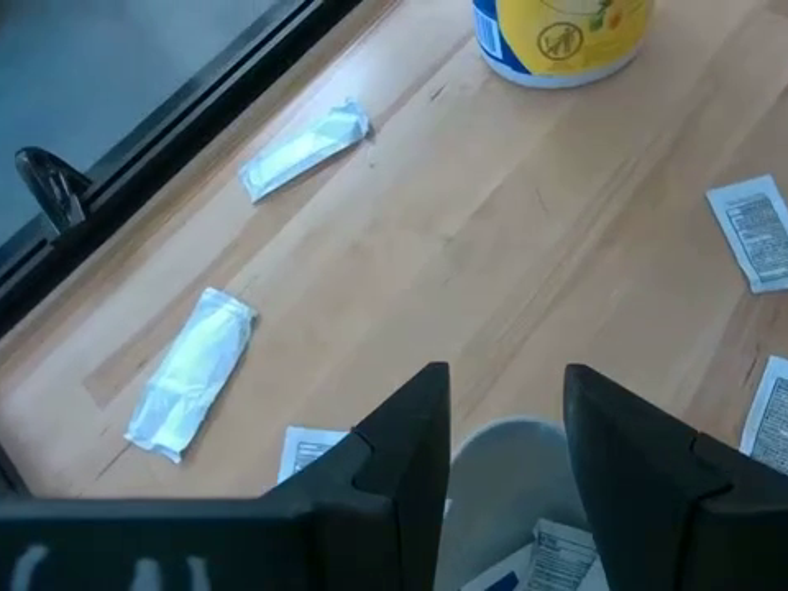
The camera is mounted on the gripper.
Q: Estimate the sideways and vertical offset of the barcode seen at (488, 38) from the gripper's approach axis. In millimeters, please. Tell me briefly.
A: Shift 2mm right and 93mm up.
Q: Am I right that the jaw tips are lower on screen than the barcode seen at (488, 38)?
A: Yes.
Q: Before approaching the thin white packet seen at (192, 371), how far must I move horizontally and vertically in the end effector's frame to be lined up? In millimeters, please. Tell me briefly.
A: Move 156mm left and 77mm down.
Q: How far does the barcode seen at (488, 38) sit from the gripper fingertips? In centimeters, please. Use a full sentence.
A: The distance separating the barcode seen at (488, 38) from the fingertips is 25.9cm.
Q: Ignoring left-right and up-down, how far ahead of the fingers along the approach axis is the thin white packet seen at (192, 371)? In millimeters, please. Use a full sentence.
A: The along-axis distance from the fingertips to the thin white packet seen at (192, 371) works out to 155mm.
